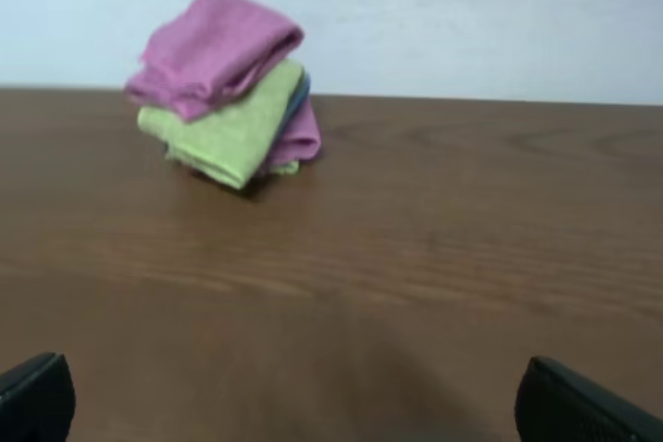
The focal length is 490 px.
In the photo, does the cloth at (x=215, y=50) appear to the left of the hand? Yes
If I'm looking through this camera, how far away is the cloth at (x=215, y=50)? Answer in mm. 448 millimetres
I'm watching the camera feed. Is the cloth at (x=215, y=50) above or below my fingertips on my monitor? Above
